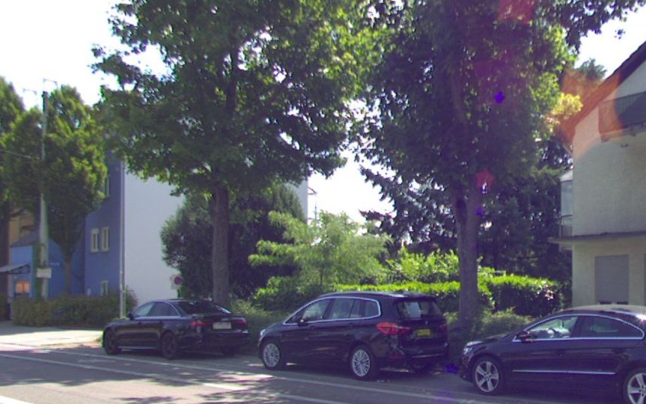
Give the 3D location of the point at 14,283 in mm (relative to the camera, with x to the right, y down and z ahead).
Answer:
(-15961, 4342, 42802)

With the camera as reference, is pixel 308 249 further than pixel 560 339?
Yes

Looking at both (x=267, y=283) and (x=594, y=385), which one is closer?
(x=594, y=385)

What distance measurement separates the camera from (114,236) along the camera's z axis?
4002cm

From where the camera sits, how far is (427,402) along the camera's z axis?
11.0 meters

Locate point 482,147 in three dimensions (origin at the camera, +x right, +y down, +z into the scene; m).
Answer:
(3.18, -1.07, 14.77)

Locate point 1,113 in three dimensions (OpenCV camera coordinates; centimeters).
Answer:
(-1759, -464, 4641)

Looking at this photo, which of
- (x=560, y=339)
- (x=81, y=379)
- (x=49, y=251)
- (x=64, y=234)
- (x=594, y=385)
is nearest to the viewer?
(x=594, y=385)

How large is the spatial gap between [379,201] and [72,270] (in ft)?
54.8

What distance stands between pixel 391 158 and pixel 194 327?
239 inches

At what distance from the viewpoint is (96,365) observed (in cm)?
1815

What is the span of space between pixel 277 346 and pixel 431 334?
362 cm

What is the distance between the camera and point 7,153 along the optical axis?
45.2 metres

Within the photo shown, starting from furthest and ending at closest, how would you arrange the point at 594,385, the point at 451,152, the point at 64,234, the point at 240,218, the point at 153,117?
the point at 64,234 > the point at 240,218 > the point at 153,117 > the point at 451,152 > the point at 594,385

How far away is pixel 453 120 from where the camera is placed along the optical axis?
14607mm

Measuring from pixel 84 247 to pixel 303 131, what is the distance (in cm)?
2435

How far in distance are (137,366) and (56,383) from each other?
4166mm

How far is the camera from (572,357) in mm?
10035

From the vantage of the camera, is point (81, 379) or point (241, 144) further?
point (241, 144)

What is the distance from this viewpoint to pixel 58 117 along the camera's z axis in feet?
127

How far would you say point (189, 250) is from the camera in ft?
96.3

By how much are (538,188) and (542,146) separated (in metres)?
22.2

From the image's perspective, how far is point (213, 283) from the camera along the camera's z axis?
2908cm
